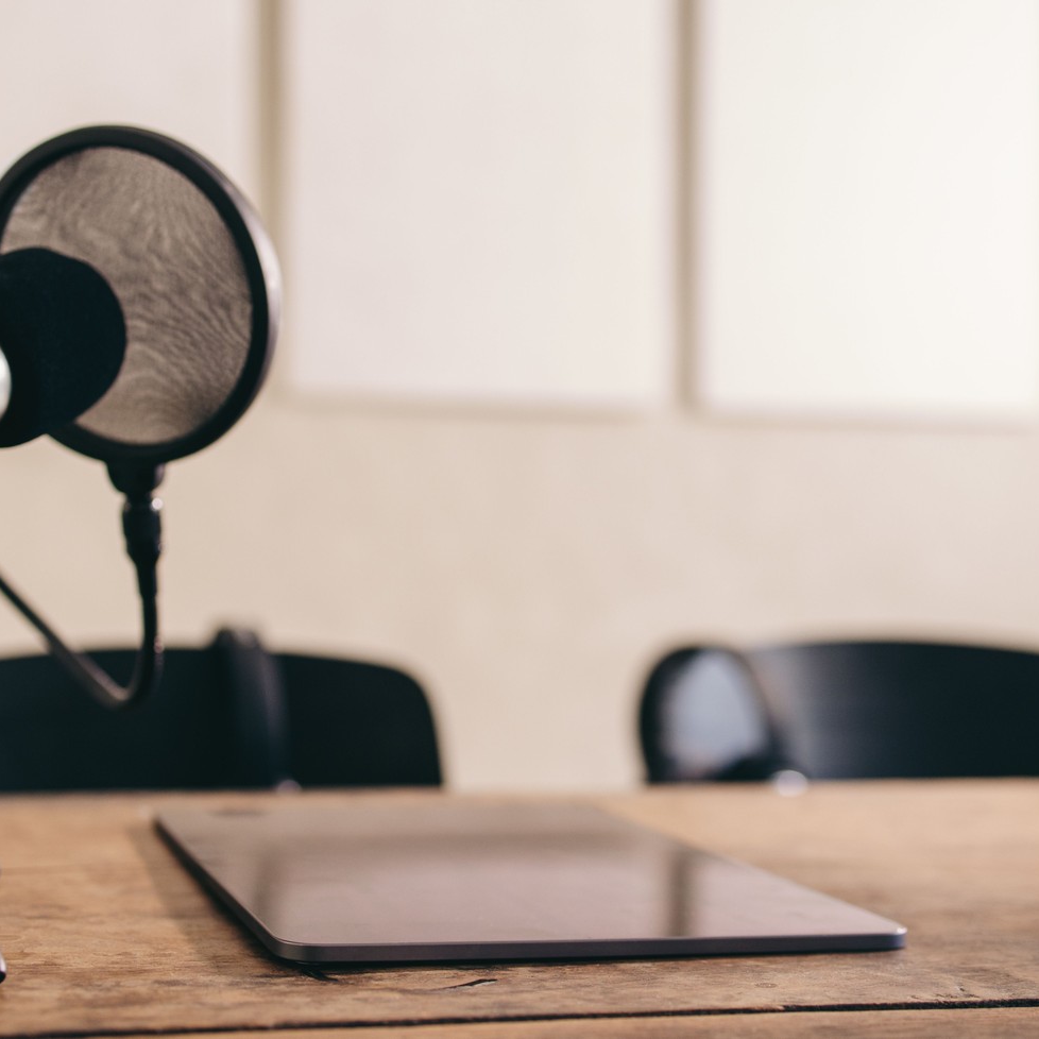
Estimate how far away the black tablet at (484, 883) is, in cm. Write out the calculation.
Opposite edges: (242, 925), (904, 925)
Real span ~ 31.9 cm
Span in pixels = 904 - 242 = 662 px
Focal length ~ 1490 px
Distance from the camera = focal length * real span / span in pixels = 1490 * 31.9 / 662 = 71.8 cm
